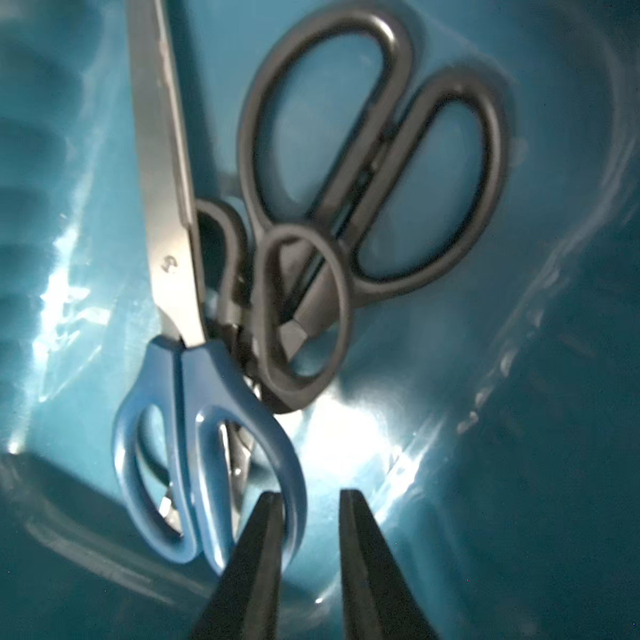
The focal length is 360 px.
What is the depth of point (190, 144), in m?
0.094
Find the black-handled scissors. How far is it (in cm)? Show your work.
Location: (338, 289)
Edge pixels: (244, 104), (418, 287)
Size in the image = √((418 - 244)² + (287 - 104)²) = 253 px
True size ≈ 6.4 cm
Distance = focal length · true size / size in the image = 360 · 6.4 / 253 = 9.1 cm
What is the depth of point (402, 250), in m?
0.101
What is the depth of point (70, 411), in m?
0.125
